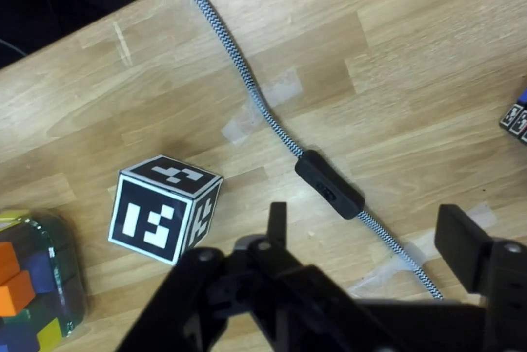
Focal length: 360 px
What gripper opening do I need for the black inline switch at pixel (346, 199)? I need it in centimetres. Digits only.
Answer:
1.9
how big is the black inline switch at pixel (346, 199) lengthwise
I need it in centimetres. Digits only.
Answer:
5.8
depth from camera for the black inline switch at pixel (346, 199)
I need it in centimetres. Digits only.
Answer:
25.5
